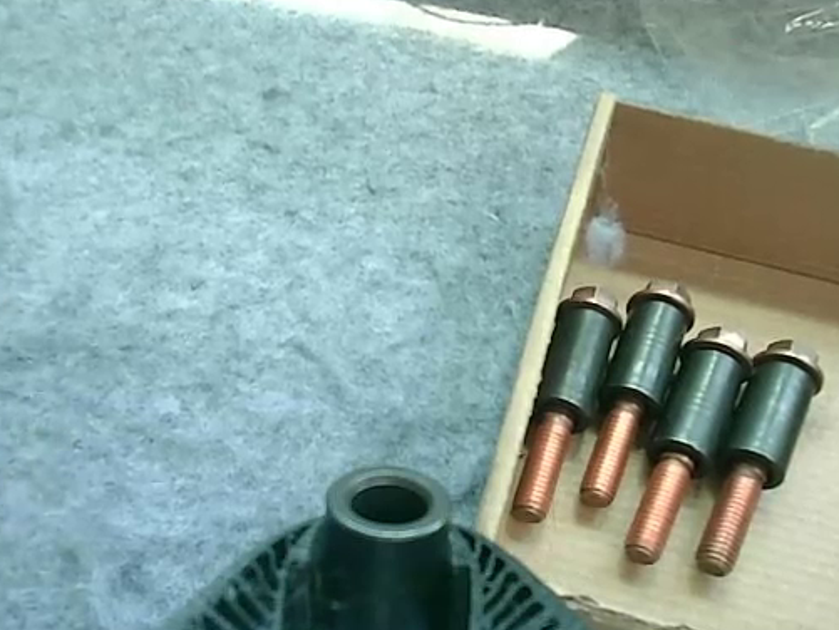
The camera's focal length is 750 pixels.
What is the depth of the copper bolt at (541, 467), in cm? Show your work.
Actual size ≈ 3.2 cm
Endpoints: (525, 522), (559, 413)
Size in the image = √((559 − 525)² + (522 − 413)²) = 114 px
Distance from the camera = focal length × actual size ÷ size in the image = 750 × 3.2 ÷ 114 = 21.1 cm
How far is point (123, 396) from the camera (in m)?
0.218
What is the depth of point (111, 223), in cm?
25.3
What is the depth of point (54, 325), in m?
0.229
